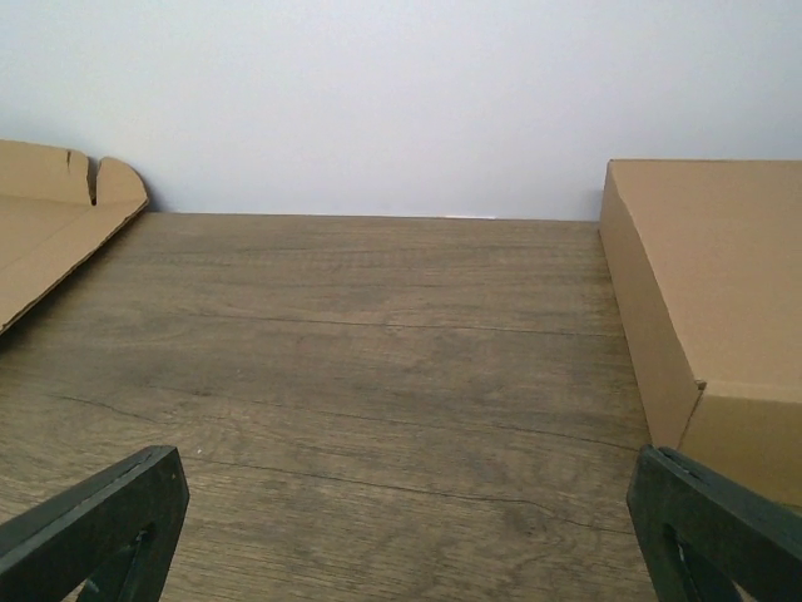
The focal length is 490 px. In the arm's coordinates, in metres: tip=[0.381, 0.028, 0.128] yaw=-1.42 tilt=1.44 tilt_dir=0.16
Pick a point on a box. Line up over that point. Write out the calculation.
Box: pixel (703, 235)
Going straight down, the gripper lands: below the image
Gap right in the image ≈ 0.167 m
Gap up in the image ≈ 0.194 m
Image right, in the arm's axes = (cos(yaw), sin(yaw)) = (cos(-1.42), sin(-1.42)) = (0.150, -0.989)
Image up, in the arm's axes = (-sin(yaw), cos(yaw)) = (0.989, 0.150)
Move = gap right × image right + gap up × image up = 0.167 × (0.150, -0.989) + 0.194 × (0.989, 0.150) = (0.217, -0.136) m
New position = tip + move = (0.381, 0.028) + (0.217, -0.136) = (0.598, -0.108) m
Length of the move = √(0.217² + (-0.136)²) = 0.256 m
Lined up already (within 0.02 m)? 0.256 ≥ 0.02, so no
